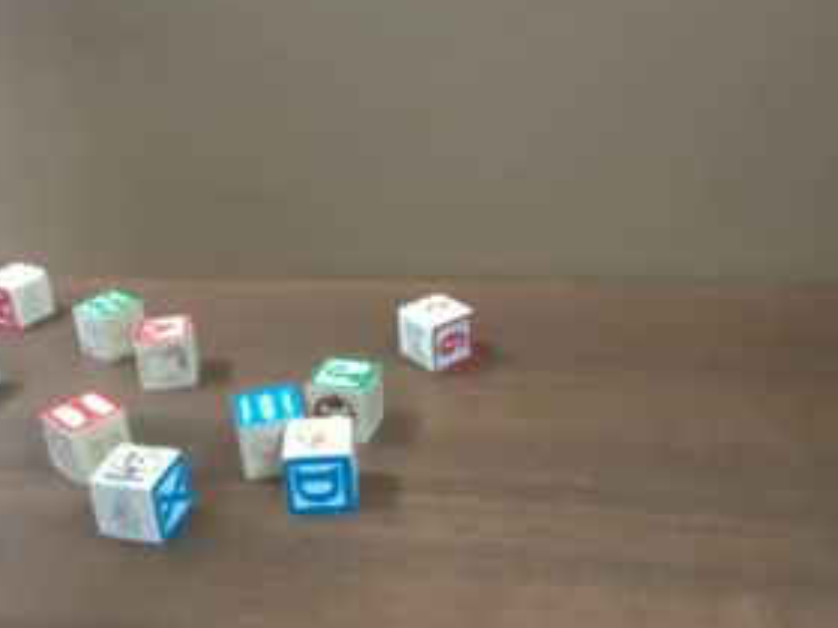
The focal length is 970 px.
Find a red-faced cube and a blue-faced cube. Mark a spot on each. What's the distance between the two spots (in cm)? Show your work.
Red-faced cube: at (85, 426), depth ~ 43.7 cm
Blue-faced cube: at (318, 447), depth ~ 40.9 cm
Gap in the image plane ~ 10.8 cm
Depth gap = 43.7 - 40.9 = 2.8 cm
Straight-line distance = sqrt(gap in the image plane**2 + depth gap**2) = sqrt(10.8**2 + 2.8**2) = 11.2 cm
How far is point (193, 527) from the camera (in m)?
0.414
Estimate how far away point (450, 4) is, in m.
0.567
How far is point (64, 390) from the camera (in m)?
0.534
